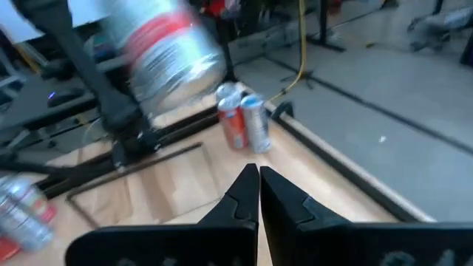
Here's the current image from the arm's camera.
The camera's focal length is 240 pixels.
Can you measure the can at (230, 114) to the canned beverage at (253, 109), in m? I get 0.060 m.
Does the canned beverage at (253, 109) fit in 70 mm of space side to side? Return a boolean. true
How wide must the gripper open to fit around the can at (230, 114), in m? About 0.051 m, judging by the image.
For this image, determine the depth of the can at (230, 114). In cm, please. The can at (230, 114) sits about 54.4 cm away.
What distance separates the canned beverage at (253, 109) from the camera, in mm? Roughly 513 mm from the viewpoint.
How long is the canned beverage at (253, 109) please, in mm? 145 mm end to end.
